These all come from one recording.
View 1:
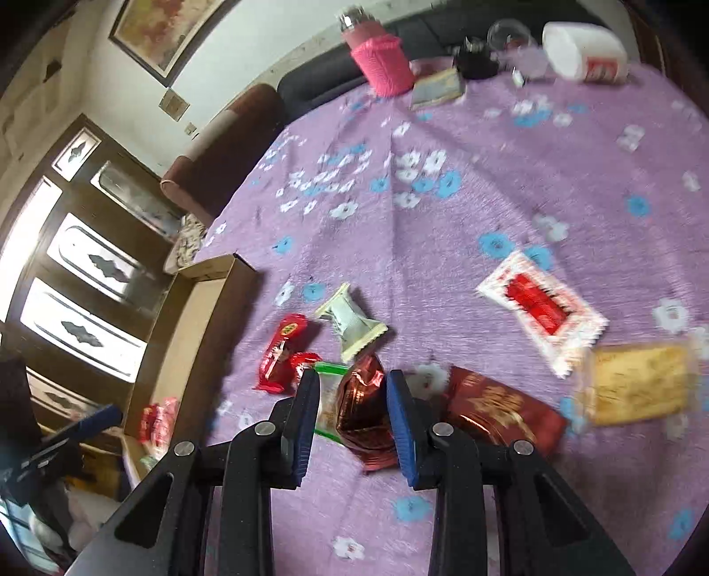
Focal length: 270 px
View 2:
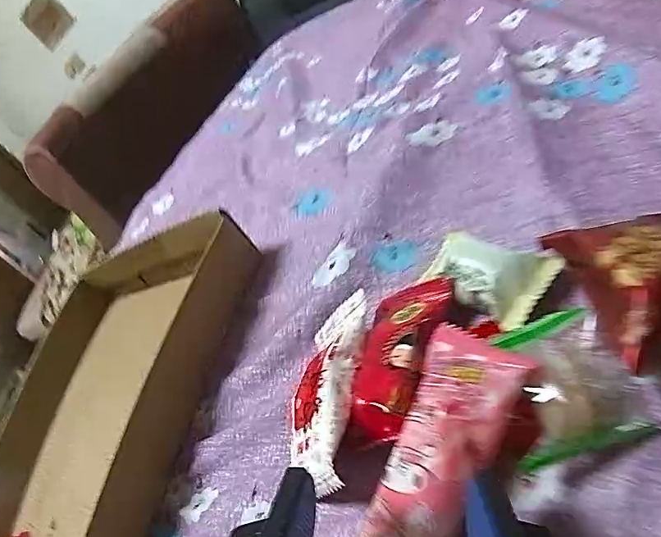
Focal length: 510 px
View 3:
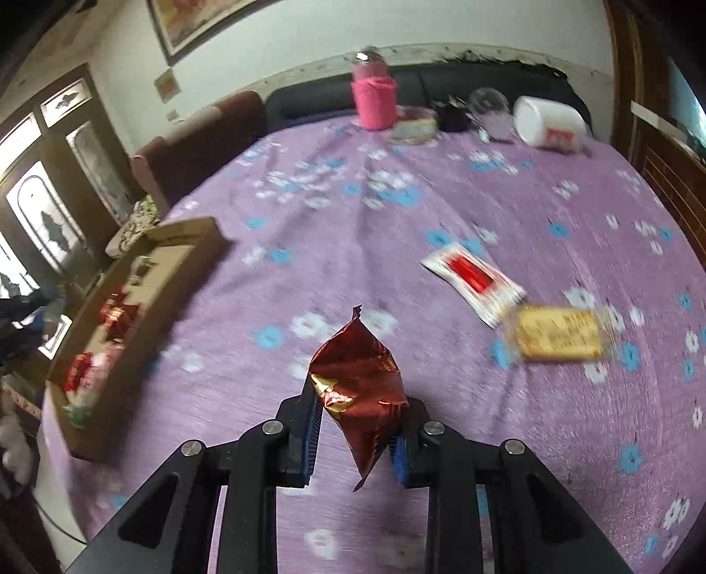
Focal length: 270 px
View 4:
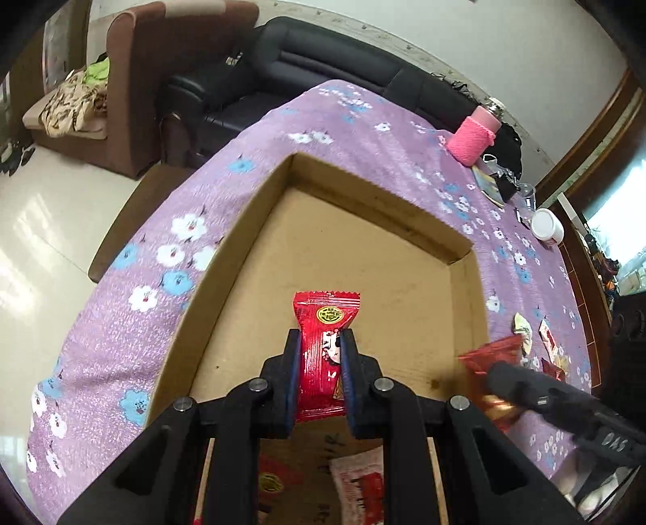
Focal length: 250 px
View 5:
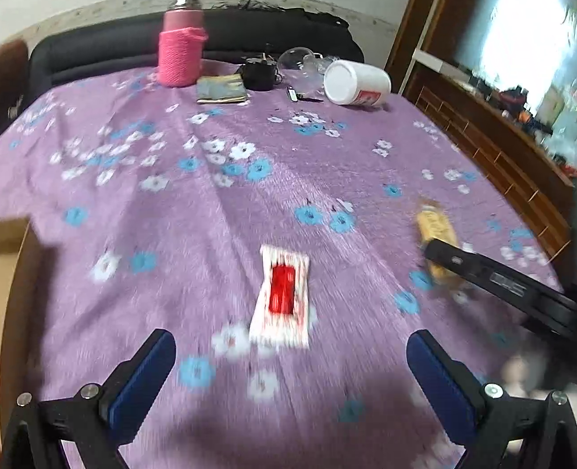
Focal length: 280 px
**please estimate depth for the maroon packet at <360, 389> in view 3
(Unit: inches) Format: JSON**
{"value_in": 3.6}

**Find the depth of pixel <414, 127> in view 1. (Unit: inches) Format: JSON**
{"value_in": 9.8}

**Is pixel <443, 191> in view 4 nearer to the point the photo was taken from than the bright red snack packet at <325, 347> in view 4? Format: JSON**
{"value": false}

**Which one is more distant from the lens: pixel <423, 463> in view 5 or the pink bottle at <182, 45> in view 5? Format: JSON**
{"value": "pink bottle at <182, 45> in view 5"}

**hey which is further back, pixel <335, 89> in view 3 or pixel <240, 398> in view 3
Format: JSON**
{"value": "pixel <335, 89> in view 3"}

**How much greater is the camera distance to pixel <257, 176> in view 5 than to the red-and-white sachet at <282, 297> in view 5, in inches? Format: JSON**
{"value_in": 3.3}

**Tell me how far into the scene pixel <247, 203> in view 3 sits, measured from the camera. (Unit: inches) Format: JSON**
{"value_in": 13.8}

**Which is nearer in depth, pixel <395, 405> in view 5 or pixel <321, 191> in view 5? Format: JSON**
{"value": "pixel <395, 405> in view 5"}

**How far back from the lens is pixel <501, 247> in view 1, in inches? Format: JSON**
{"value_in": 6.0}

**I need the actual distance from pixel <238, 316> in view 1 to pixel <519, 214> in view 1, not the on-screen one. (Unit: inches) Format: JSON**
{"value_in": 10.7}

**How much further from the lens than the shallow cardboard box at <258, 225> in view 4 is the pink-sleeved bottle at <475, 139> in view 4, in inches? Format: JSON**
{"value_in": 9.2}

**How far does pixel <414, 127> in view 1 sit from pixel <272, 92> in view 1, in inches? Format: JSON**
{"value_in": 68.4}

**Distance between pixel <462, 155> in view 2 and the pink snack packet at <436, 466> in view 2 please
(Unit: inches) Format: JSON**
{"value_in": 6.7}

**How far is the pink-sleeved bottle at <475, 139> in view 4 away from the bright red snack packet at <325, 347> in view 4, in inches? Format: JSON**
{"value_in": 21.7}

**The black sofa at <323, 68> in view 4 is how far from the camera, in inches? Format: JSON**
{"value_in": 39.3}

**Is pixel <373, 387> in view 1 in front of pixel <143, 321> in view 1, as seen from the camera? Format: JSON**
{"value": true}

